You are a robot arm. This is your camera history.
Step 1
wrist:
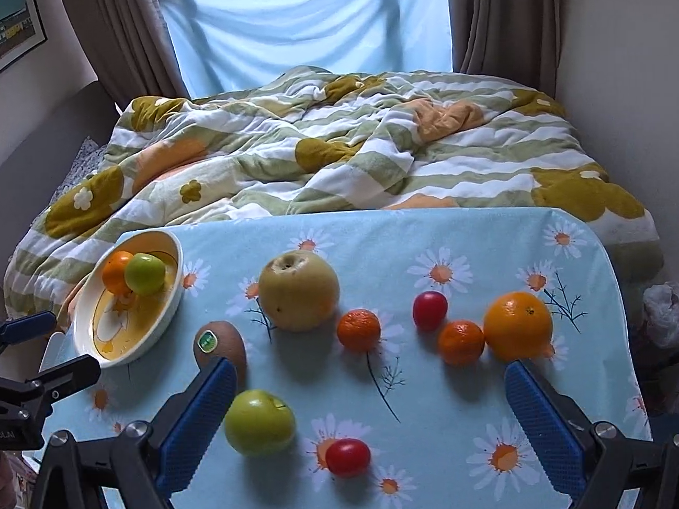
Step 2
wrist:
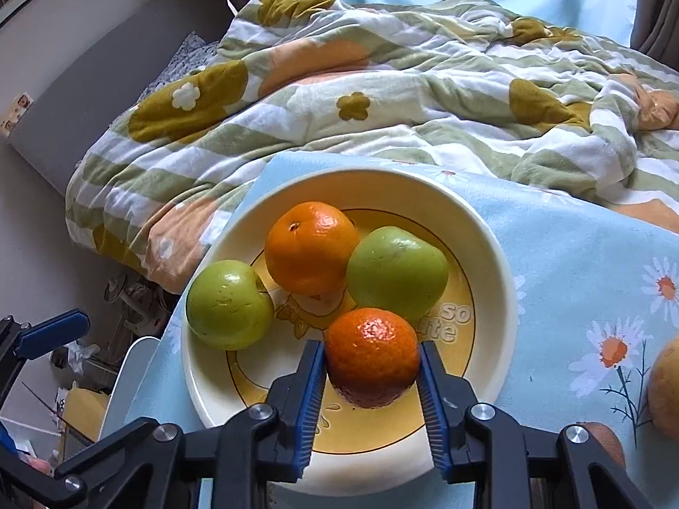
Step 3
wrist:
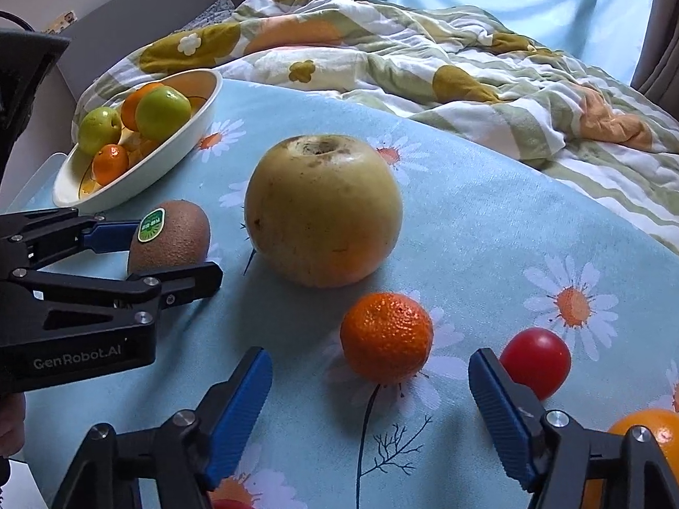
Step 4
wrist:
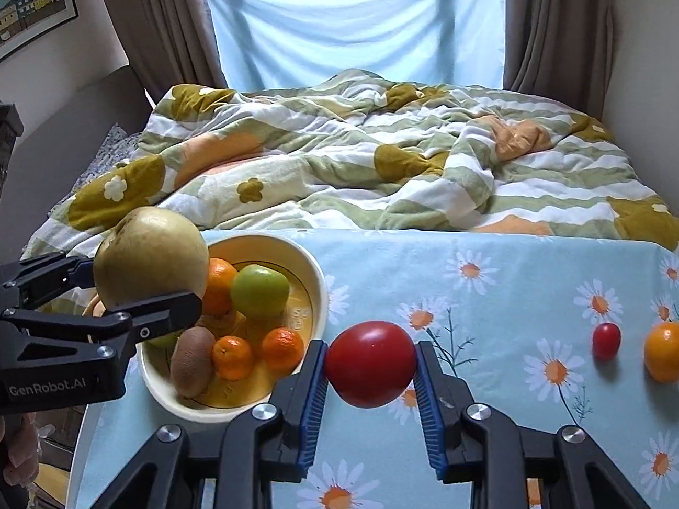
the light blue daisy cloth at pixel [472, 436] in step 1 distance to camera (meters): 0.214
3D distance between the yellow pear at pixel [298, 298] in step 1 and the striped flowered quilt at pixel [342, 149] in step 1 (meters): 0.564
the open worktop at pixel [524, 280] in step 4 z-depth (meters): 0.297
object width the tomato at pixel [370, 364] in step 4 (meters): 0.031
